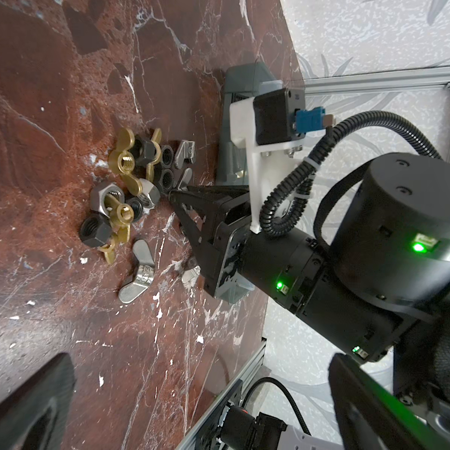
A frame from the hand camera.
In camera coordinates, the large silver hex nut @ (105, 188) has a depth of 18.6 cm.
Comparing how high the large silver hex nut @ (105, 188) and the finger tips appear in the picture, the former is higher.
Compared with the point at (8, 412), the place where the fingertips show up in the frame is higher.
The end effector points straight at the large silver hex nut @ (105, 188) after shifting 7.1 cm to the left and 2.6 cm up.
